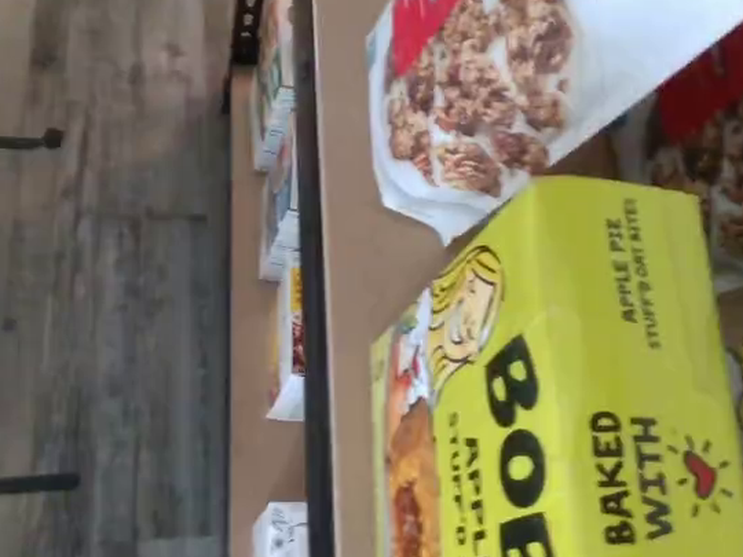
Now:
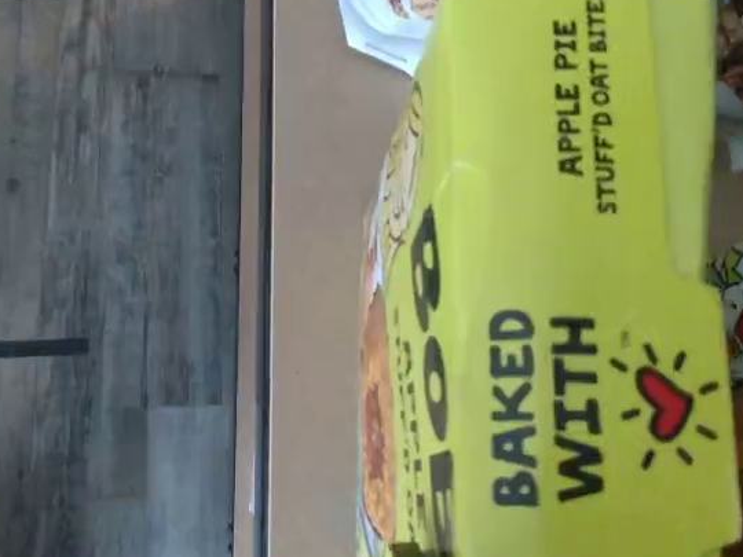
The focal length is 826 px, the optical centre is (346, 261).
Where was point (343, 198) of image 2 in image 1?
[387, 328]
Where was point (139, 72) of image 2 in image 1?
[132, 215]
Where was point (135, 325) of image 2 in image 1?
[126, 457]
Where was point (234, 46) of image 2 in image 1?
[220, 190]
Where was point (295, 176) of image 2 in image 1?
[347, 311]
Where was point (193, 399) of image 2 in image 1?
[182, 531]
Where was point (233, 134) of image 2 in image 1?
[219, 270]
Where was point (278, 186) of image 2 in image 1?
[334, 319]
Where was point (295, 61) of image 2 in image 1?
[342, 219]
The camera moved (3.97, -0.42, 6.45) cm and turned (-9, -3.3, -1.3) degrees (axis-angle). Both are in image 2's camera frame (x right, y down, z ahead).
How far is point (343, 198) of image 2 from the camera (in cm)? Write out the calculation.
Match in image 1: (387, 328)
Lens distortion: small
Without the rotation = (387, 328) rotated by (9, 3.3, 1.3) degrees = (435, 199)
Parallax in x = 435 - 343 = 92 px
Pixels from centre = 435 - 346 = 89 px
Depth = (focal length * move right - pixels from centre * move ahead) / parallax = (826 * 3.97 - 89 * 6.45) / 92 = (3279.22 - 574.05) / 92 = 2705.17 / 92 = 29.4 cm
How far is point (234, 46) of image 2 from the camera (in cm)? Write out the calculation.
Match in image 1: (220, 190)
Lens distortion: small
Without the rotation = (220, 190) rotated by (9, 3.3, 1.3) degrees = (269, 55)
Parallax in x = 269 - 234 = 35 px
Pixels from centre = 269 - 346 = -77 px
Depth = (focal length * move right - pixels from centre * move ahead) / parallax = (826 * 3.97 - (-77) * 6.45) / 35 = (3279.22 - (-496.65)) / 35 = 3775.87 / 35 = 107.9 cm
